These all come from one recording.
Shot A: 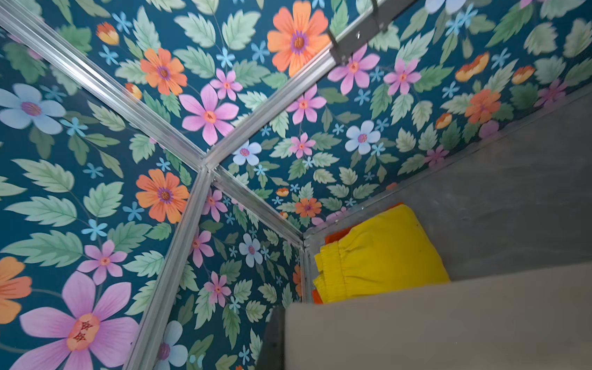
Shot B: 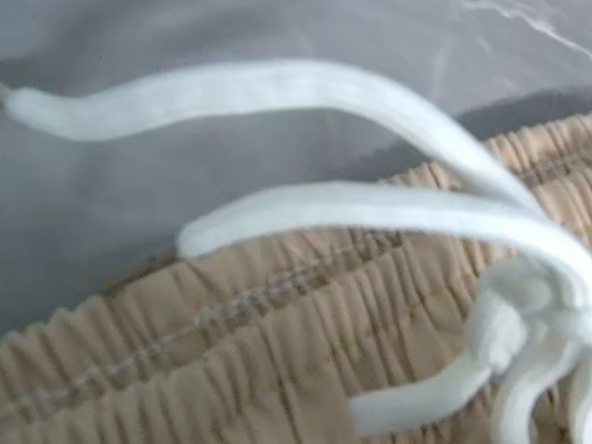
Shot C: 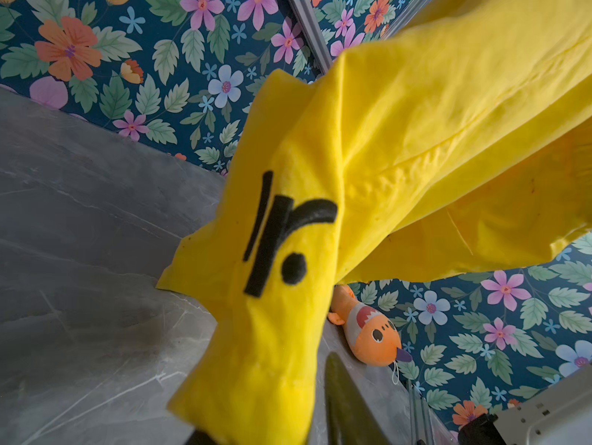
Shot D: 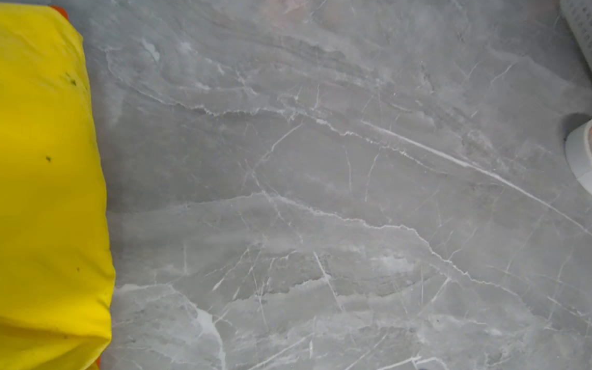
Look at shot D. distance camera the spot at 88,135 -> Approximately 0.246 metres
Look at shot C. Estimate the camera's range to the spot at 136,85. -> Approximately 0.435 metres
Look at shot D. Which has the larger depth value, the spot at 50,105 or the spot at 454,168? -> The spot at 454,168
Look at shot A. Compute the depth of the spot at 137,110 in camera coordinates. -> Approximately 0.497 metres
